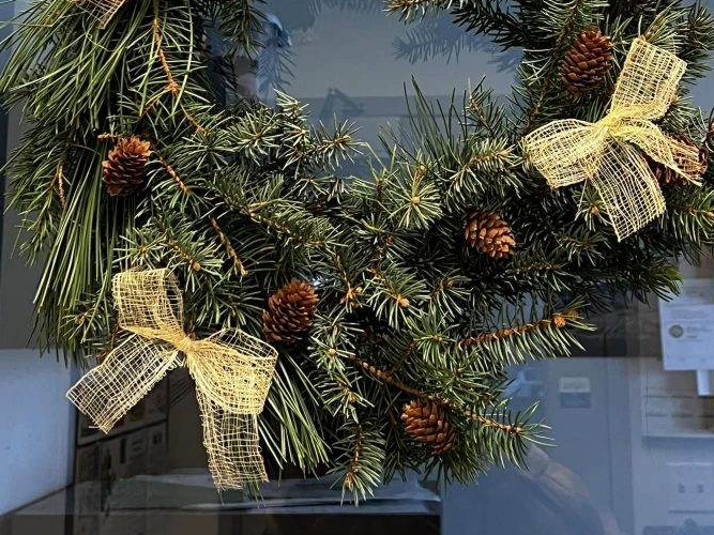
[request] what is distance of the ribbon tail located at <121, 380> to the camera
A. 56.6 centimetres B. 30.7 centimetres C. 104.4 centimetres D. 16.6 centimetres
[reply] C
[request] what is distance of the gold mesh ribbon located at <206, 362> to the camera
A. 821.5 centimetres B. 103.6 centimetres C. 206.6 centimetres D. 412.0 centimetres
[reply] B
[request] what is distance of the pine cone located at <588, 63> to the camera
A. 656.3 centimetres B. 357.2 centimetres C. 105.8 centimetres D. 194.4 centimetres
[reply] C
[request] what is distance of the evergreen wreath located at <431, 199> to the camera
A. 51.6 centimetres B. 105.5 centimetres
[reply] B
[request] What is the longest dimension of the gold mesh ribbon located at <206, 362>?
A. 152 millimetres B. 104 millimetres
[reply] A
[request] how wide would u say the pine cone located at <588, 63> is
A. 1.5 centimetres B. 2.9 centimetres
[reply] B
